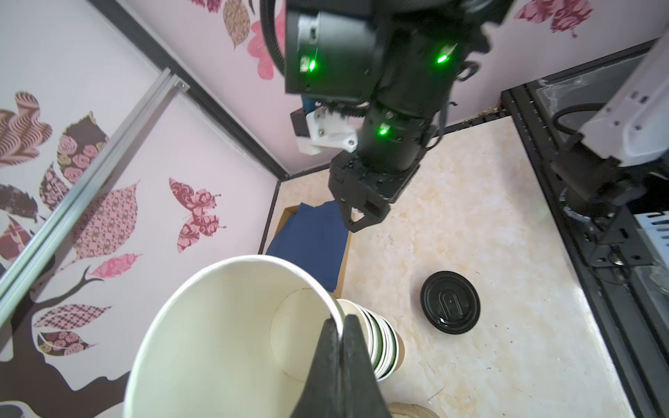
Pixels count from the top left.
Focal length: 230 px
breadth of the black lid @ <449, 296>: 0.088 m.
